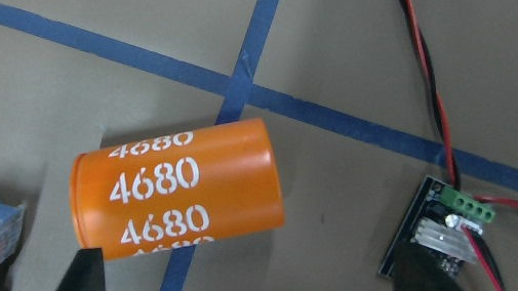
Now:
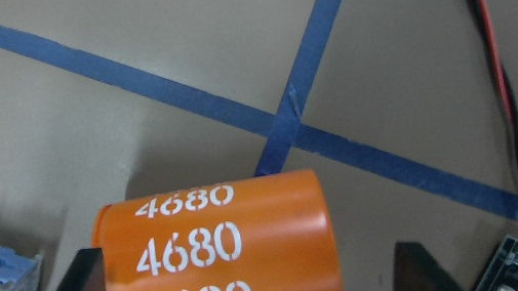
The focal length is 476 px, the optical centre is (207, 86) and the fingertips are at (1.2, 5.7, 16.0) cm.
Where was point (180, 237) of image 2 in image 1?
[147, 170]
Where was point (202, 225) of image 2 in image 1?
[166, 161]
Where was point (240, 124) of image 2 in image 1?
[201, 85]
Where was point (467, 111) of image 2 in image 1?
[392, 71]
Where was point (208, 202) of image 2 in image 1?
[171, 143]
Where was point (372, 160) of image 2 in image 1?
[314, 114]
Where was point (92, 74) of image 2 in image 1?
[70, 43]
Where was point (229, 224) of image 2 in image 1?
[188, 159]
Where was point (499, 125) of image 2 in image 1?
[419, 84]
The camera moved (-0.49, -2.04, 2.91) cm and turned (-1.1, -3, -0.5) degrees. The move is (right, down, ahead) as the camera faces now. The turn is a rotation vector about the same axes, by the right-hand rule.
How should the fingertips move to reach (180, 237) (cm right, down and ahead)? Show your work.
In image 1: (147, 170)
Lens distortion: small
With the camera's turn undone = (147, 170) rotated by (1.1, 3, 0.5) degrees = (172, 160)
Disparity in y = 160 − 237 = -77 px
Pixels from centre = 160 − 86 = 74 px
Depth = (focal length × move down − pixels from centre × move ahead) / disparity = (476 × (-2.04) − 74 × 2.91) / (-77) = (-971.04 − 215.34) / (-77) = -1186.38 / (-77) = 15.4 cm
Right of the camera = (x − centre x) × depth / focal length = (180 − 207) × 15.4 / 476 = -0.9 cm
Down from the camera = (y − centre y) × depth / focal length = (237 − 86) × 15.4 / 476 = 4.9 cm
Offset = (right, down, depth) − fingertips = (-0.9, 4.9, 15.4) − (1.2, 5.7, 16.0) = (-2.1, -0.8, -0.6) cm
Would closing now pinch that exact spot? maybe
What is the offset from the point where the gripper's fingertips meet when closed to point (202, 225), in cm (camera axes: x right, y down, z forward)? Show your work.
In image 1: (166, 161)
Lens distortion: small
With the camera's turn undone = (166, 161) rotated by (1.1, 3, 0.5) degrees = (190, 151)
Disparity in y = 151 − 225 = -74 px
Pixels from centre = 151 − 86 = 65 px
Depth = (focal length × move down − pixels from centre × move ahead) / disparity = (476 × (-2.04) − 65 × 2.91) / (-74) = (-971.04 − 189.15) / (-74) = -1160.19 / (-74) = 15.7 cm
Right of the camera = (x − centre x) × depth / focal length = (202 − 207) × 15.7 / 476 = -0.2 cm
Down from the camera = (y − centre y) × depth / focal length = (225 − 86) × 15.7 / 476 = 4.6 cm
Offset = (right, down, depth) − fingertips = (-0.2, 4.6, 15.7) − (1.2, 5.7, 16.0) = (-1.4, -1.1, -0.3) cm
Would closing now pinch that exact spot? maybe
